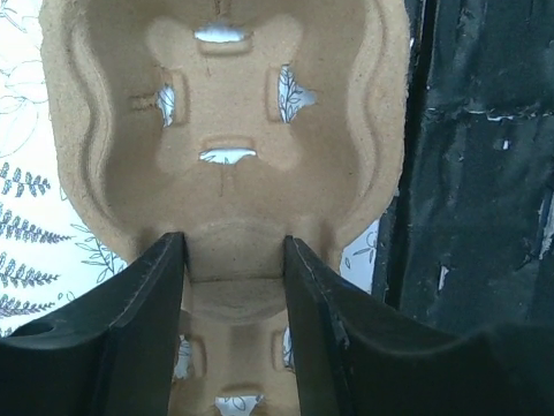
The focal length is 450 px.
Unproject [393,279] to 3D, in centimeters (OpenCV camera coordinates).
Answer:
(5.2, 3.2, 20.8)

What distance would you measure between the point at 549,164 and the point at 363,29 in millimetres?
119

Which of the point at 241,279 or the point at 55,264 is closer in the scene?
the point at 241,279

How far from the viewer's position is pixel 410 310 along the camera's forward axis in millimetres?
214

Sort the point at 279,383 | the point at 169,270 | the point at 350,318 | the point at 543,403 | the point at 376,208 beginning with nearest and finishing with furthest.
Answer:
1. the point at 543,403
2. the point at 350,318
3. the point at 169,270
4. the point at 376,208
5. the point at 279,383

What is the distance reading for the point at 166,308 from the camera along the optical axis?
113 millimetres

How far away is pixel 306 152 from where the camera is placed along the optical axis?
6.62 inches

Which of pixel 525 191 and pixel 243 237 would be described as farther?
pixel 525 191

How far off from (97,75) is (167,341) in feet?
0.259

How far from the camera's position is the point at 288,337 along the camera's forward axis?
201 millimetres

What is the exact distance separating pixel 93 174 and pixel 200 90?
5.5 centimetres

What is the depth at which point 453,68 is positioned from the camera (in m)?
0.186

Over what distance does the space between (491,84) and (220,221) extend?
0.127m

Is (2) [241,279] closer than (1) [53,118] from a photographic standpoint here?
No

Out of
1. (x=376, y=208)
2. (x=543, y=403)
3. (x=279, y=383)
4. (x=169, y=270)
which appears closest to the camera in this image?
(x=543, y=403)

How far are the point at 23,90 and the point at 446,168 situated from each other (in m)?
0.172

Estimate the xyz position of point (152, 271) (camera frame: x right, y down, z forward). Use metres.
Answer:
(-0.030, 0.015, 0.106)

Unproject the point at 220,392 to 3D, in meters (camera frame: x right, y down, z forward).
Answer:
(-0.025, 0.082, 0.203)

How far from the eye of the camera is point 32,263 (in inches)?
6.94

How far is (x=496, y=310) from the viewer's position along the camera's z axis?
0.719 feet

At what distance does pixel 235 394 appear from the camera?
0.203 m

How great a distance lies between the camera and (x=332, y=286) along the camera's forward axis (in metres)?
0.101

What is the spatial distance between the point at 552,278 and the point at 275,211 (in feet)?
0.477
